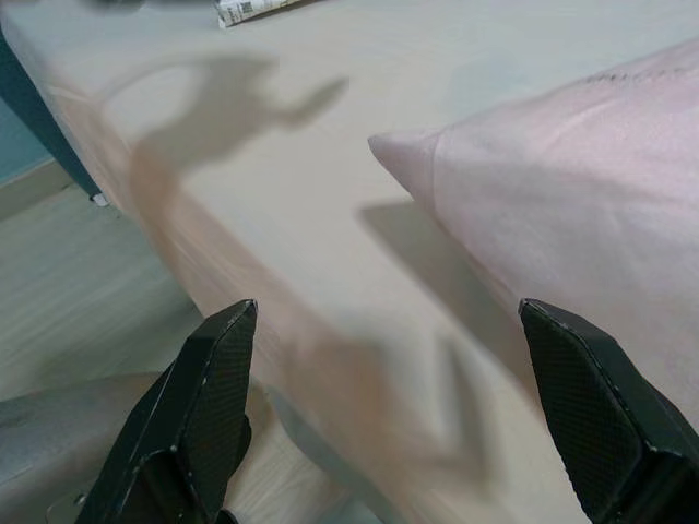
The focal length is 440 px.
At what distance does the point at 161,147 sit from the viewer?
0.302m

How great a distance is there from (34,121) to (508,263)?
0.946 m

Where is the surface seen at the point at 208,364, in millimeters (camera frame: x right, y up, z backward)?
(-26, -19, -80)

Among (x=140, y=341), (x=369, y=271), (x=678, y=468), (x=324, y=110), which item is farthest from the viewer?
(x=140, y=341)

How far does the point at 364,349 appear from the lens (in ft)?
0.675

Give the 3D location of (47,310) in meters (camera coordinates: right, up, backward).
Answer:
(-0.593, -0.106, -0.864)

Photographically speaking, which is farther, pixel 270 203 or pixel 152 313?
pixel 152 313

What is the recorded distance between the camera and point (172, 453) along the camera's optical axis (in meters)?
0.066

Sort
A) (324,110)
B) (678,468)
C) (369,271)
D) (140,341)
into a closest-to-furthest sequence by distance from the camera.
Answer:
(678,468)
(369,271)
(324,110)
(140,341)

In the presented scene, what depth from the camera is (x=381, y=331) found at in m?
0.207

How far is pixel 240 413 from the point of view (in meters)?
0.095

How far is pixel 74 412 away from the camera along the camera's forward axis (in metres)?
0.293

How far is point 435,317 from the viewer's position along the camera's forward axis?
8.00 inches

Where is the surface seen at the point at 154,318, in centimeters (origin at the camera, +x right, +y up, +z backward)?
(-37.2, -11.8, -84.2)

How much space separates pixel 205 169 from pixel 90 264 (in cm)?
76.5

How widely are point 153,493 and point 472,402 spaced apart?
0.140m

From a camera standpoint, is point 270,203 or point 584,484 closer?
point 584,484

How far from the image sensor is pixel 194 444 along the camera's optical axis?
7.1 centimetres

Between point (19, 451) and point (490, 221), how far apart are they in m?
0.295

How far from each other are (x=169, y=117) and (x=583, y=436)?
0.328 meters

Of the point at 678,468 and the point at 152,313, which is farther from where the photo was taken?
the point at 152,313

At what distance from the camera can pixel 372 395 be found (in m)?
0.199

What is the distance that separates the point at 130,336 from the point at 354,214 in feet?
2.383
